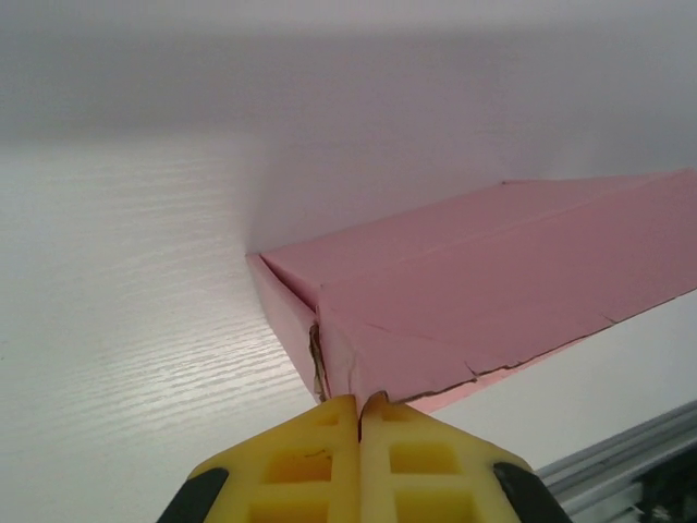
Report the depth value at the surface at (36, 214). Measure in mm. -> It's 160 mm away.
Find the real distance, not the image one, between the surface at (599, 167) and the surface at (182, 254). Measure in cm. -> Approximately 25.2 cm.
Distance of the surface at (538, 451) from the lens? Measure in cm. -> About 31.0 cm.
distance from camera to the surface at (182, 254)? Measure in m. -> Approximately 0.184 m.
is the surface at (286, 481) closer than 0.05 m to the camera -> No.
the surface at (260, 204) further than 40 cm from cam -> No.
